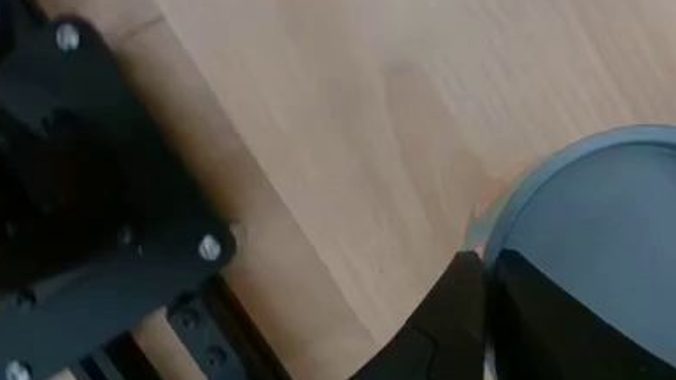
camera depth of the surface at [641, 268]	10.9 cm
spatial distance the surface at [457, 86] to the surface at [256, 347]	13.9 cm
the surface at [457, 86] z-depth	20.2 cm
the surface at [545, 42] → the surface at [48, 291] length	21.1 cm
the surface at [62, 41] observed depth	21.8 cm
shallower of the surface at [545, 42] and the surface at [48, 291]	the surface at [545, 42]
the surface at [256, 347] depth (from camera)	25.2 cm
